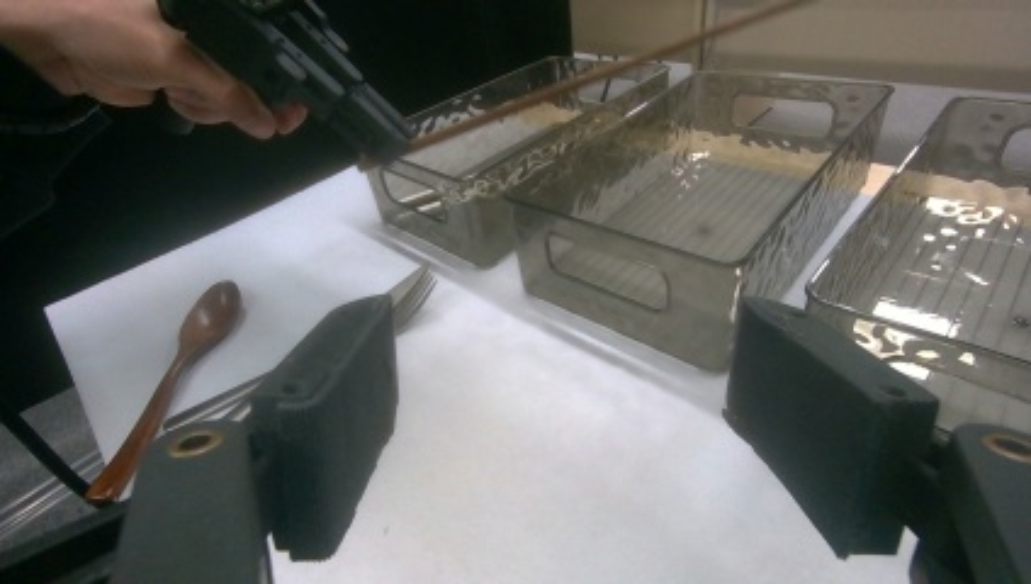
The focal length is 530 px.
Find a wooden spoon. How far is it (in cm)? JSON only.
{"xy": [212, 315], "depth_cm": 38.8}
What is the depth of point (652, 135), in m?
0.44
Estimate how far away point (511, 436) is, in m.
0.28
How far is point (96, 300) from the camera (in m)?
0.46
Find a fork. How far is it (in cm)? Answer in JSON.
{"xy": [409, 293], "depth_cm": 38.6}
